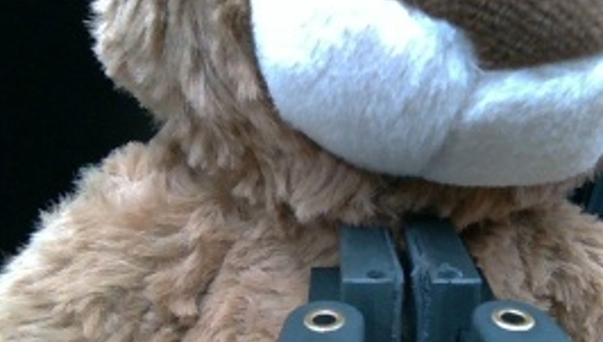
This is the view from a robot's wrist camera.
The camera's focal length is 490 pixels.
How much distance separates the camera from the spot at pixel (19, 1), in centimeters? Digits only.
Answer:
83.8
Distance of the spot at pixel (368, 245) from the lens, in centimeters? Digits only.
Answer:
8.7
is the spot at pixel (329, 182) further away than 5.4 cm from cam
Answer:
yep
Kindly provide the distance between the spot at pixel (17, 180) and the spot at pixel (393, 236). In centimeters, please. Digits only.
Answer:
98.5
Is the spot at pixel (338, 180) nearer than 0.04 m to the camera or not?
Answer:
nope
